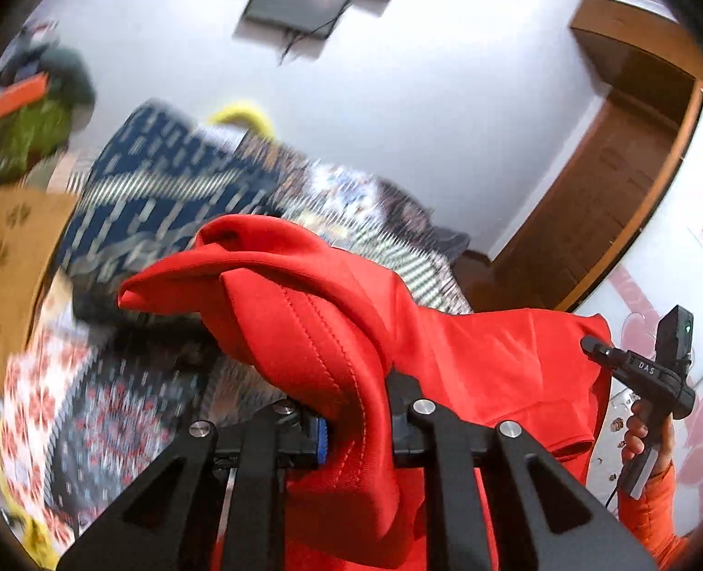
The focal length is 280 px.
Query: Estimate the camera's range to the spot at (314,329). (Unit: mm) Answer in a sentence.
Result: The spot at (314,329) has a depth from the camera of 80 mm.
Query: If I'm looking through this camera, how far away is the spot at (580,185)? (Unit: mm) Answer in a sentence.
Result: From the viewpoint of this photo, the spot at (580,185) is 1418 mm away.
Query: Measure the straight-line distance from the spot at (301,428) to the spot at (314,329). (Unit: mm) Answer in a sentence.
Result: The spot at (301,428) and the spot at (314,329) are 31 mm apart.
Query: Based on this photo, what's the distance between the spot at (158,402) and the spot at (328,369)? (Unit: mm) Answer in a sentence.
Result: As the crow flies, the spot at (158,402) to the spot at (328,369) is 245 mm.
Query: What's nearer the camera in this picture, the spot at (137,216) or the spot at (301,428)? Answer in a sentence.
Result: Between the spot at (301,428) and the spot at (137,216), the nearer to the camera turns out to be the spot at (301,428).
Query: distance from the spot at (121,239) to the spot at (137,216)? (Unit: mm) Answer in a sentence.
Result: The spot at (137,216) lies at a distance from the spot at (121,239) of about 22 mm.
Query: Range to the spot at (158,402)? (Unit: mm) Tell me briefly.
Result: The spot at (158,402) sits 212 mm from the camera.
